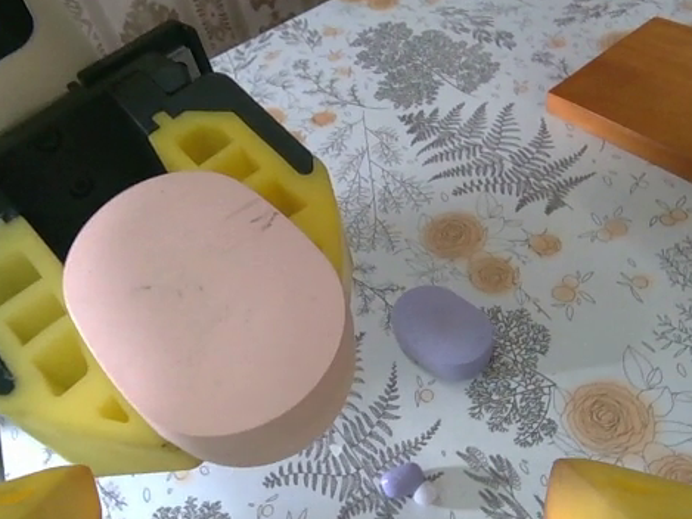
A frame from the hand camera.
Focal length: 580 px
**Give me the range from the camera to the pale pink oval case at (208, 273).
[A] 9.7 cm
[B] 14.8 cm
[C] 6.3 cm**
[A] 9.7 cm

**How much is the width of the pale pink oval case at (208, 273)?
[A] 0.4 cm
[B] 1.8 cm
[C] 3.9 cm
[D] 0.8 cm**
[C] 3.9 cm

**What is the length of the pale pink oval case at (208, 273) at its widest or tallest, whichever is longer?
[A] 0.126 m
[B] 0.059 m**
[B] 0.059 m

